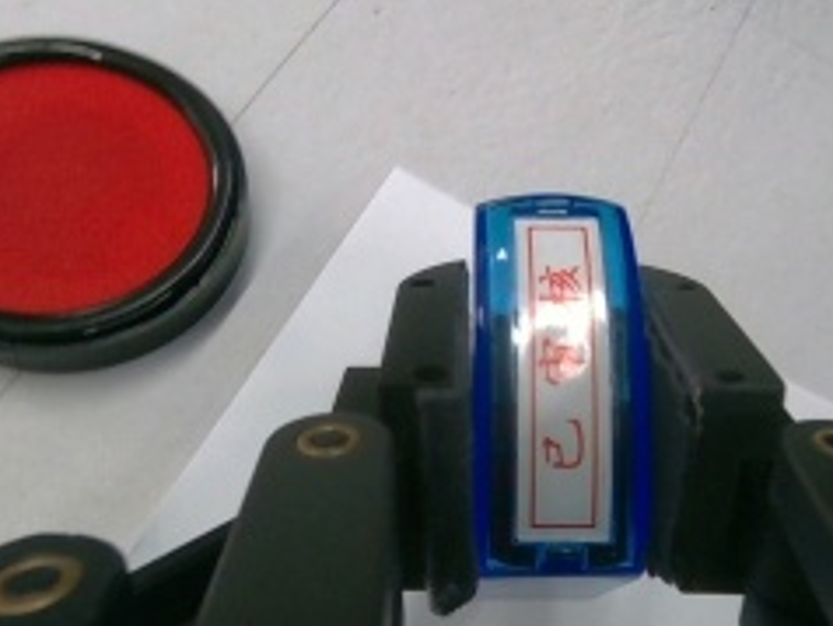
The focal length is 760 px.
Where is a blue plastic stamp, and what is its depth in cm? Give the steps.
Pixel: (558, 302)
Opposite edges: (561, 197), (561, 571)
Apparent size = 571 − 197 = 374 px
Actual size ≈ 5.2 cm
Distance = focal length × actual size / apparent size = 760 × 5.2 / 374 = 10.6 cm
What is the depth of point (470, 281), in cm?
11.1
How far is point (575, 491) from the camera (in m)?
0.098
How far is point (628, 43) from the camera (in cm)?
20.1
